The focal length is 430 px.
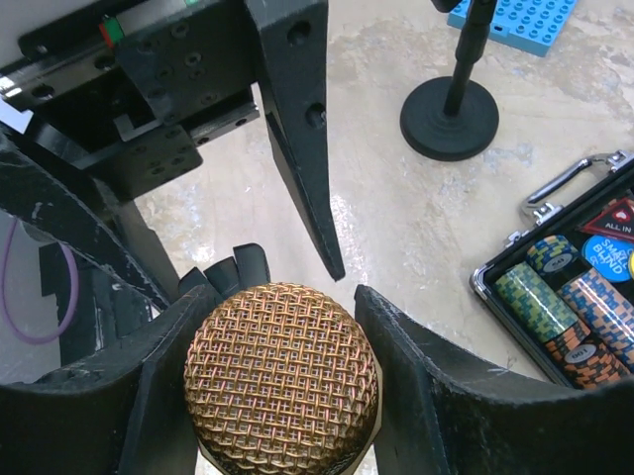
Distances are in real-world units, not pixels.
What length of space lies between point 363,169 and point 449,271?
152 mm

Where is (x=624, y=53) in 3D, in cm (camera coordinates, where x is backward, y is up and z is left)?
(-52.9, 21.6, -36.2)

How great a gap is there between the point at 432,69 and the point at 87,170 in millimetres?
489

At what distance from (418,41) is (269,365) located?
56.9 cm

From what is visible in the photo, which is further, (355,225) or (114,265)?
(355,225)

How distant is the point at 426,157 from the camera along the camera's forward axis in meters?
0.51

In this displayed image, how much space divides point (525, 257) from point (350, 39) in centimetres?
36.0

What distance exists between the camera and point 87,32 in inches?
4.64

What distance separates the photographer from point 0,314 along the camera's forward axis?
485 millimetres

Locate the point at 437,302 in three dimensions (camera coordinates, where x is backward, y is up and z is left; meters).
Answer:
(-0.450, -0.067, -0.123)

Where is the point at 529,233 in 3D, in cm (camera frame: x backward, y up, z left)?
(-42.4, 0.4, -20.3)

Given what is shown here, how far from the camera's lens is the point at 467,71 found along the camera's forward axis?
1.424 ft

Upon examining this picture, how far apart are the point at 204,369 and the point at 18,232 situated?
0.56 meters

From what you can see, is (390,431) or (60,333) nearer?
(390,431)

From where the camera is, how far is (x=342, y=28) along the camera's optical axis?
58.9cm

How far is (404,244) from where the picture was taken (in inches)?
18.67

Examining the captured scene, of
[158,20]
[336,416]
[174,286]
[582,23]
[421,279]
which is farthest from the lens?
[582,23]

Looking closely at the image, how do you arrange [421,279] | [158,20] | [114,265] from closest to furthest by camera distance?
1. [158,20]
2. [114,265]
3. [421,279]

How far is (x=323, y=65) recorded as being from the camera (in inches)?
5.46

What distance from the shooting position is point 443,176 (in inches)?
19.60

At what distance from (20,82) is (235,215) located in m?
0.39

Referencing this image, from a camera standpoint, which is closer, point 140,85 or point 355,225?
point 140,85

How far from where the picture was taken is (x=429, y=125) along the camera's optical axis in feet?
1.67
